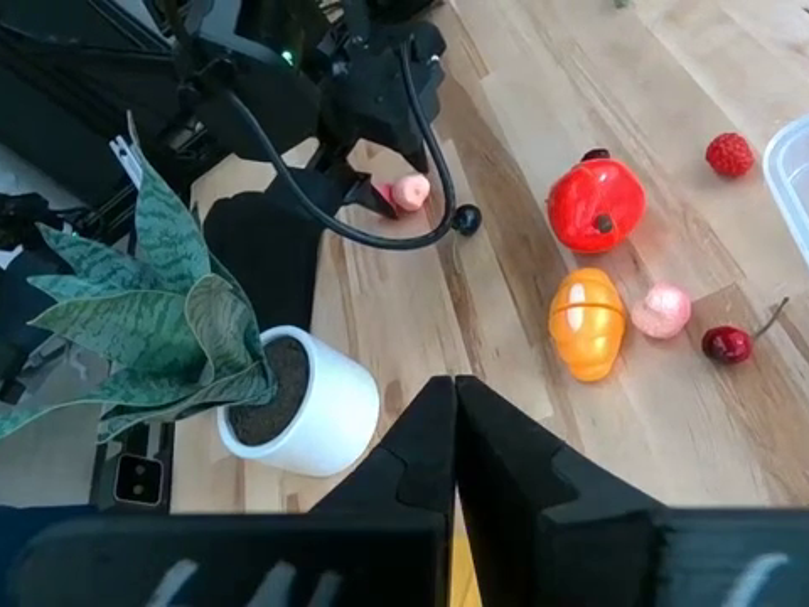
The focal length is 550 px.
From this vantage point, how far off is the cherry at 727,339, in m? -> roughly 0.289 m
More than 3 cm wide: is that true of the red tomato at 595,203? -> yes
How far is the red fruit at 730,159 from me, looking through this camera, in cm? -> roughly 33.4 cm
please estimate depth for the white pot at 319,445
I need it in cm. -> roughly 37.7 cm
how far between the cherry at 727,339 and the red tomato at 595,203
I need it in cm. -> roughly 11.0 cm
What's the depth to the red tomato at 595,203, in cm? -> roughly 34.0 cm
